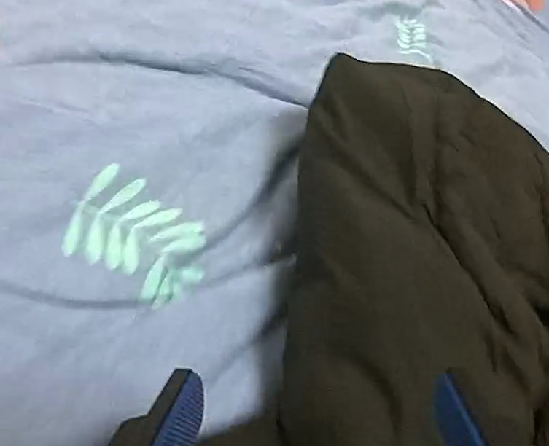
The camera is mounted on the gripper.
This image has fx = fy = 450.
[request] Would you say point (25, 100) or the point at (436, 292) is farther from the camera?
[reply] point (25, 100)
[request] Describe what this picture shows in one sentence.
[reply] A dark brown piece of cloth, possibly a garment, lies on a blue-grey sheet with pale green leaf prints, with two gripper fingertips at the bottom edge.
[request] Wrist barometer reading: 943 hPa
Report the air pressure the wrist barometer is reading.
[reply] 943 hPa
[request] At what distance from the camera does point (406, 441) appear? Round it. Say it as you would aloud.
[reply] seventeen centimetres
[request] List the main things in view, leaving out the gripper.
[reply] dark fabric item, patterned bedsheet
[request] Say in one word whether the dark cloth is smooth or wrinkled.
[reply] wrinkled
